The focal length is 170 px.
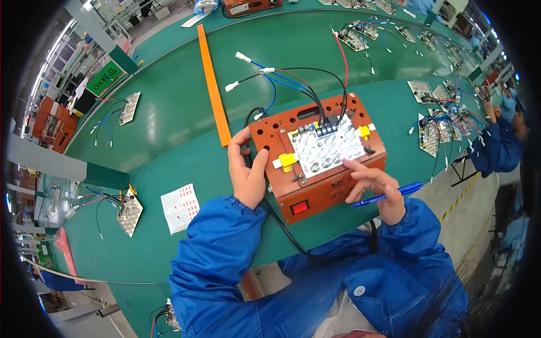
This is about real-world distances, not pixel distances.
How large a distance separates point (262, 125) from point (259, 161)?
0.07m

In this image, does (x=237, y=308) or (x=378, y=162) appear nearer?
(x=237, y=308)

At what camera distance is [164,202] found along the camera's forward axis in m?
0.38

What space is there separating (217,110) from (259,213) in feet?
0.90

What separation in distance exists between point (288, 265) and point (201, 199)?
14.13 inches

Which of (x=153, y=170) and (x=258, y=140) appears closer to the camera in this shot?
(x=258, y=140)

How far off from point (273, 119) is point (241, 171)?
0.12m

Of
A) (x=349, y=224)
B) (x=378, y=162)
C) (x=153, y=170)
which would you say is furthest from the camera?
(x=153, y=170)

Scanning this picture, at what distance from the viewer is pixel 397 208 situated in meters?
0.23

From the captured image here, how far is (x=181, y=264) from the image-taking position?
276 mm

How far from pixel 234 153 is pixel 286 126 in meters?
0.11

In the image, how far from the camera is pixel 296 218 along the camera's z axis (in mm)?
343

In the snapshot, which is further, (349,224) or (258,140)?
(349,224)

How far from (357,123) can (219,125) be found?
0.32m

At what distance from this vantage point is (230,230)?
0.29 m

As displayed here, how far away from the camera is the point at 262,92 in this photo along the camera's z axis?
0.42 metres

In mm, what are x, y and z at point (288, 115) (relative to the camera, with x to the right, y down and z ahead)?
(34, -114, 330)

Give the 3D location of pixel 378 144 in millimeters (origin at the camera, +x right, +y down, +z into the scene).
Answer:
(225, -60, 309)

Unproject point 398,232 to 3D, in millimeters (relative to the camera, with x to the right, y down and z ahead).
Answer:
(238, 112, 247)

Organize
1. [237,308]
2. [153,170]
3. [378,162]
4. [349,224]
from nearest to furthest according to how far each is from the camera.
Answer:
[237,308]
[378,162]
[349,224]
[153,170]

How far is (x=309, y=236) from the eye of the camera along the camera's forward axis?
358mm

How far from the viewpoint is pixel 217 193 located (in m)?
0.39

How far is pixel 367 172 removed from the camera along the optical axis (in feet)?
0.83
